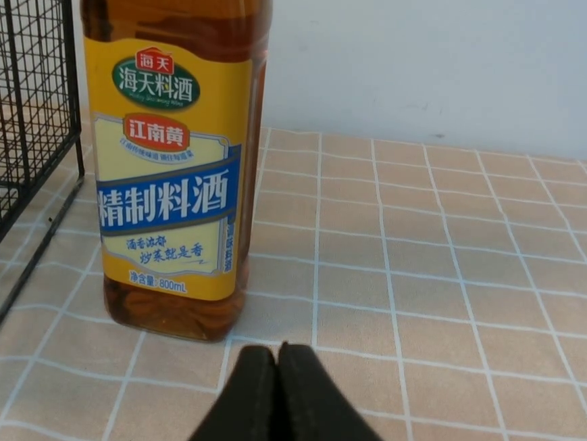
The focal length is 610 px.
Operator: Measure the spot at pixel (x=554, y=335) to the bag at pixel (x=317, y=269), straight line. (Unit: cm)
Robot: I can't tell, because I don't see any bag.
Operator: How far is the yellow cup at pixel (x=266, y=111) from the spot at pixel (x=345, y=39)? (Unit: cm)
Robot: There isn't a yellow cup in this view.
